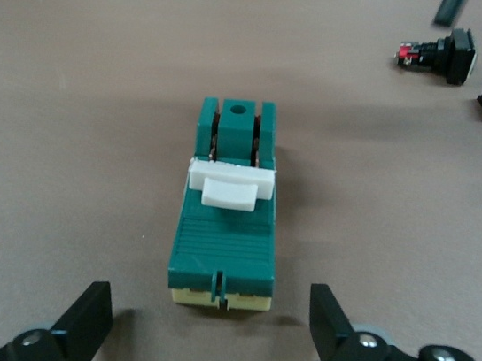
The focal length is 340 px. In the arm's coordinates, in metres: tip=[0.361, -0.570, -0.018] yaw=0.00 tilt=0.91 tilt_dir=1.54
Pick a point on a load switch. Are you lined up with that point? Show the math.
Load switch: at (225, 224)
Spot straight below the gripper: (210, 303)
Gap right in the picture ≈ 0.006 m
Gap up in the picture ≈ 0.020 m
Picture right, in the arm's axes = (cos(yaw), sin(yaw)) = (cos(0.00), sin(0.00)) = (1.000, 0.000)
Picture up, in the arm's axes = (-sin(yaw), cos(yaw)) = (0.000, 1.000)
Move = gap right × picture right + gap up × picture up = 0.006 × (1.000, 0.000) + 0.020 × (0.000, 1.000) = (0.006, 0.020) m
New position = tip + move = (0.361, -0.570) + (0.006, 0.020) = (0.367, -0.550) m
Distance to move = √(0.006² + 0.020²) = 0.021 m
Lined up (within 0.02 m)? 0.021 ≥ 0.02, so no
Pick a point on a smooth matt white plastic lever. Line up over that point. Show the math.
Smooth matt white plastic lever: at (231, 183)
Spot straight below the gripper: (210, 303)
Gap right in the picture ≈ 0.009 m
Gap up in the picture ≈ 0.034 m
Picture right, in the arm's axes = (cos(yaw), sin(yaw)) = (cos(0.00), sin(0.00)) = (1.000, 0.000)
Picture up, in the arm's axes = (-sin(yaw), cos(yaw)) = (0.000, 1.000)
Move = gap right × picture right + gap up × picture up = 0.009 × (1.000, 0.000) + 0.034 × (0.000, 1.000) = (0.009, 0.034) m
New position = tip + move = (0.361, -0.570) + (0.009, 0.034) = (0.370, -0.536) m
Distance to move = √(0.009² + 0.034²) = 0.035 m
Lined up already (within 0.02 m)? 0.035 ≥ 0.02, so no
